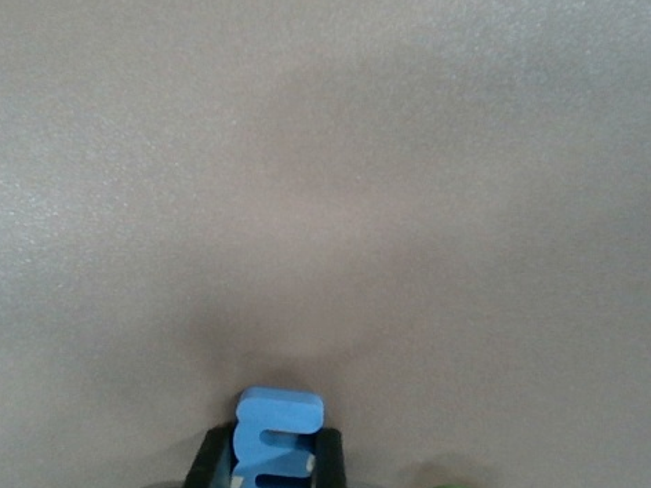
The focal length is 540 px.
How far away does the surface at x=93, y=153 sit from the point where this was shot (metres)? Around 0.139 m.
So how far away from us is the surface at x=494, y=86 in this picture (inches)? I'd say 5.4 in.
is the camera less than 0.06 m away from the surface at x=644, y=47 no
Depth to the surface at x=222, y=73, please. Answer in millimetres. That's 136 mm.
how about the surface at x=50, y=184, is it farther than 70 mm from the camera yes
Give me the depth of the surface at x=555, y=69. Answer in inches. Estimated at 5.4 in.
